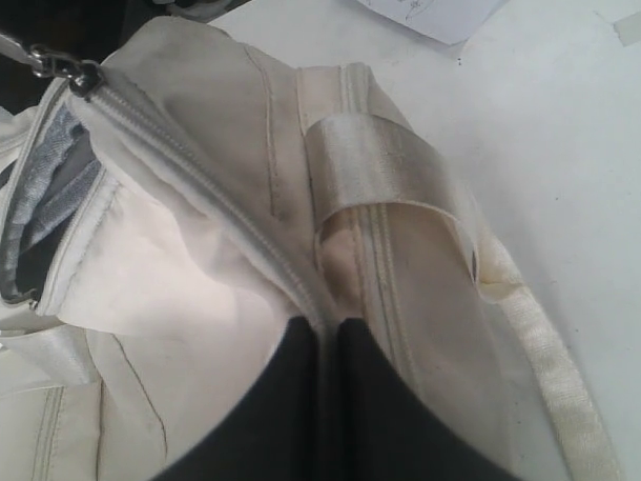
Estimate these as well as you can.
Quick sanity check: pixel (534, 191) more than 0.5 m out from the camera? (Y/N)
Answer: N
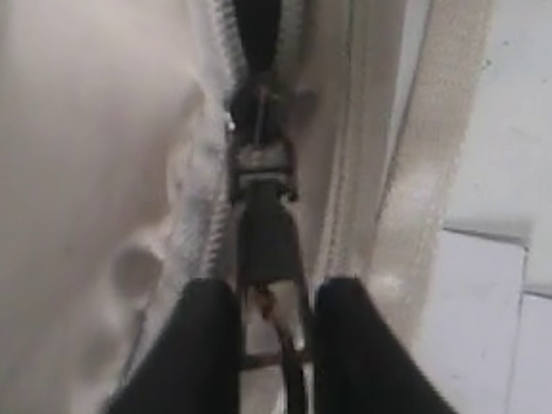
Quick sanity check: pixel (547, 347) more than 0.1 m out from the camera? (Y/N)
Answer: Y
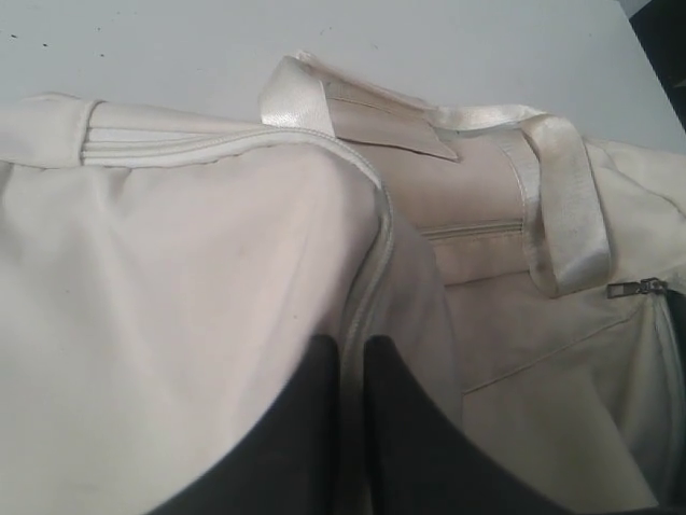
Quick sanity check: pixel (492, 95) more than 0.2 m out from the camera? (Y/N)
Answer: Y
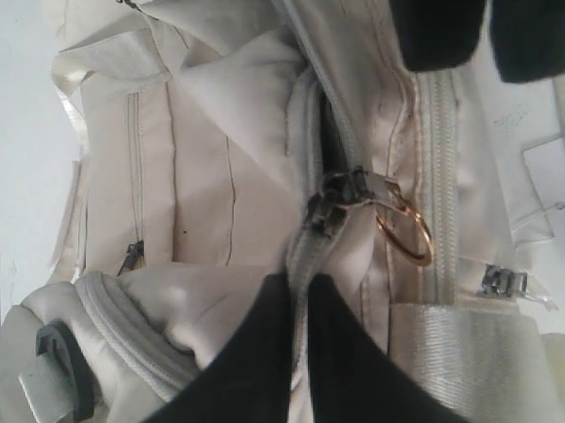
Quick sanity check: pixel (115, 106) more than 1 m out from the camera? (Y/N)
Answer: N
